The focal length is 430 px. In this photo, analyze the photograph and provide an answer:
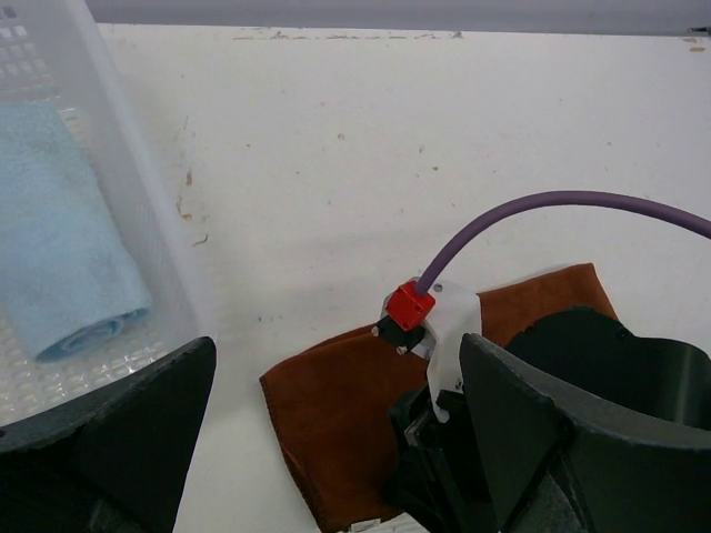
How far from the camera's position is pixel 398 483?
30.0 centimetres

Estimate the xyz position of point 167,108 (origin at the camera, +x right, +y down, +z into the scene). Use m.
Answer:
(-0.199, -0.164, 0.436)

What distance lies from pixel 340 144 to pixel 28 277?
30.0cm

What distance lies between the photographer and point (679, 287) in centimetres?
48.3

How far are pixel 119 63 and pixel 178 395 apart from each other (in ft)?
1.503

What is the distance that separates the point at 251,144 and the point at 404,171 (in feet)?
0.532

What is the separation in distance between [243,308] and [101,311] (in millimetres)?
115

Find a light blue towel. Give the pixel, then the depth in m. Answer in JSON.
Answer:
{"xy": [67, 267], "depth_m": 0.291}

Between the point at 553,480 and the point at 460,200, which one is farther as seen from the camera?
the point at 460,200

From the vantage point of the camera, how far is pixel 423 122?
0.495 meters

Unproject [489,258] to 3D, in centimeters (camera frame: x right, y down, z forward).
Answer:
(13.1, -1.2, 44.7)

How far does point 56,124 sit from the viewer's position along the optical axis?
1.106ft

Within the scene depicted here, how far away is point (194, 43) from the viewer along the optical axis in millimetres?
471

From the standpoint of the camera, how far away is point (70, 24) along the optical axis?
13.15 inches

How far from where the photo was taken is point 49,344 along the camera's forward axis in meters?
0.281

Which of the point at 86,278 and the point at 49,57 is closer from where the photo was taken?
the point at 86,278

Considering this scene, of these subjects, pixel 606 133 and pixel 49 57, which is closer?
pixel 49 57

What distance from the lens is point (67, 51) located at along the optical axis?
35.6cm
